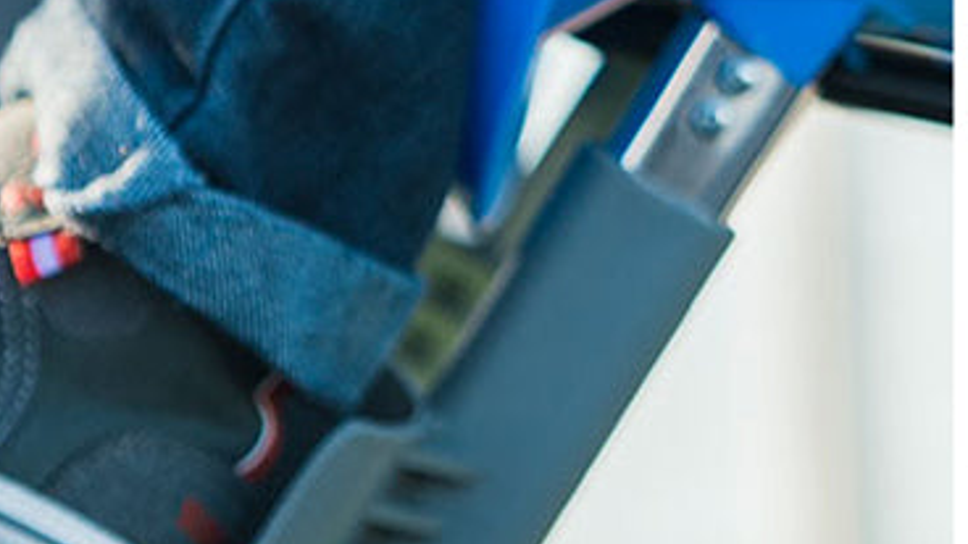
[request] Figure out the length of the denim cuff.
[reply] 9.6 centimetres
